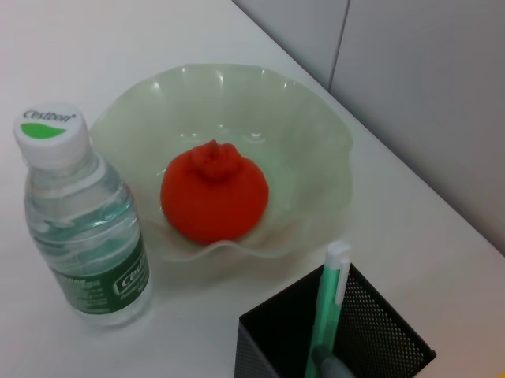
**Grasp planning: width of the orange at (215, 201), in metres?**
0.083

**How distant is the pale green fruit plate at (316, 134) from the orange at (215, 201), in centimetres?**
12.5

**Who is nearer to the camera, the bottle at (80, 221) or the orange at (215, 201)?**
bottle

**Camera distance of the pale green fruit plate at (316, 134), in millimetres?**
436

